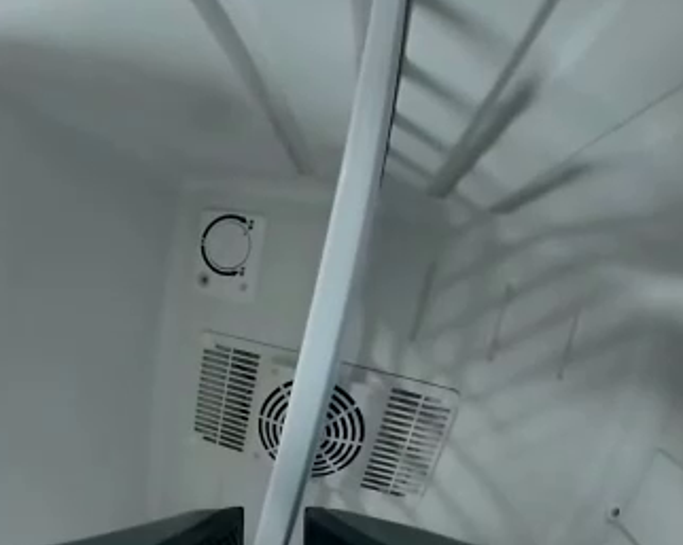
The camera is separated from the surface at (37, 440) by 0.110 metres.
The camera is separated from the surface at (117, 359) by 0.183 metres.
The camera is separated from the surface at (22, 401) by 0.104 metres.
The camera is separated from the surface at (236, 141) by 0.173 metres.
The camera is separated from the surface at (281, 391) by 0.221 metres.
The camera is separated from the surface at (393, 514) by 0.212 metres.
